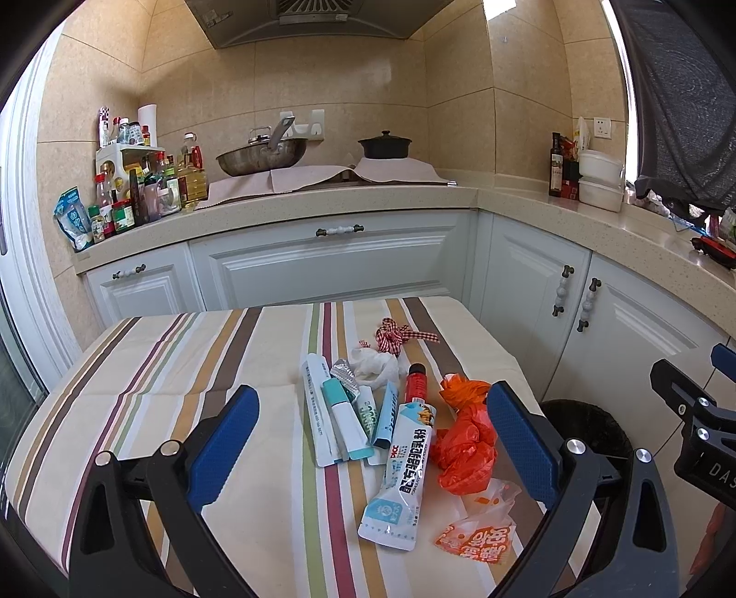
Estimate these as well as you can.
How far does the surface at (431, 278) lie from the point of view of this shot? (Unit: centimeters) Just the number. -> 83.0
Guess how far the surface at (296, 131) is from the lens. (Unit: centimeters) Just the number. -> 93.2
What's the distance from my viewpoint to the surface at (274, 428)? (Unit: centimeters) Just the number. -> 25.8
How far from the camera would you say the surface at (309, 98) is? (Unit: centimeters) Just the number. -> 92.7
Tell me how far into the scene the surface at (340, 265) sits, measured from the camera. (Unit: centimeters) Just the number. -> 72.9
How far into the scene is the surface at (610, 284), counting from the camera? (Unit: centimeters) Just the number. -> 39.1
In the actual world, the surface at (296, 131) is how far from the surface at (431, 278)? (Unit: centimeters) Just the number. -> 78.8
